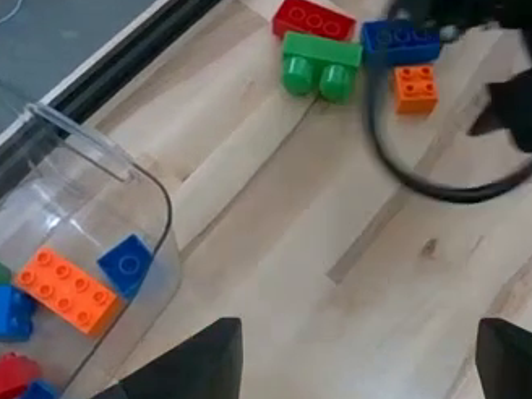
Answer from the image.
Q: What's the depth to the small orange brick @ (412, 78)? Roughly is fine. Tell me briefly.
A: Estimated at 427 millimetres.
Q: From this photo, how wide is the small orange brick @ (412, 78)? Roughly is fine. Tell me briefly.
A: 33 millimetres
Q: How far is it from the small orange brick @ (412, 78) over to the blue brick @ (412, 46)? Roughly is fine. Tell me briefly.
A: 36 millimetres
Q: Distance of the blue brick @ (412, 46) from the lens? Roughly is fine. Tell me briefly.
A: The blue brick @ (412, 46) sits about 442 millimetres away.
